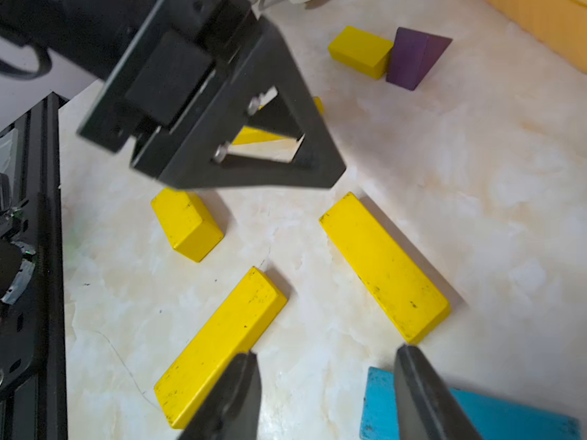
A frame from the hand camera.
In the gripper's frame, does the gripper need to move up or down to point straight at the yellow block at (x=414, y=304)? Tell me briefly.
Go down.
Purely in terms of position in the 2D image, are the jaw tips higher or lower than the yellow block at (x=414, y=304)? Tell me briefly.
In the 2D image, the jaw tips appear lower than the yellow block at (x=414, y=304).
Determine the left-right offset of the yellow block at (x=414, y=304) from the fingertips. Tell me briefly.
1.8 inches to the right, roughly.
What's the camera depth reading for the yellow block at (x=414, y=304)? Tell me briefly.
7.5 inches, roughly.
